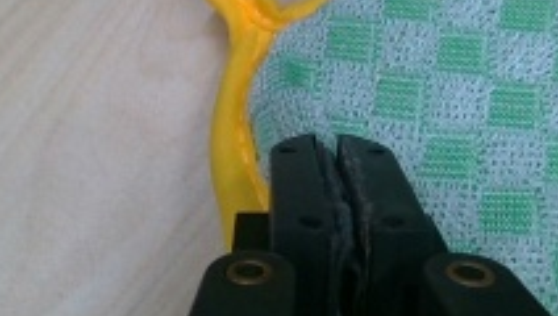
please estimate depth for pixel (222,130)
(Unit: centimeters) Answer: The camera is 13.5 cm from pixel (222,130).
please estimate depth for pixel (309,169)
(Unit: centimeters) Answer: The camera is 9.6 cm from pixel (309,169).
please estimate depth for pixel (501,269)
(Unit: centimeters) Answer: The camera is 7.3 cm from pixel (501,269).
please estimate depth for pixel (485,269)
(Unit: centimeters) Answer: The camera is 7.3 cm from pixel (485,269).
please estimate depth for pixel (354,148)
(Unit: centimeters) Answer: The camera is 10.5 cm from pixel (354,148).
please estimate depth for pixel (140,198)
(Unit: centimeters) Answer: The camera is 14.0 cm from pixel (140,198).
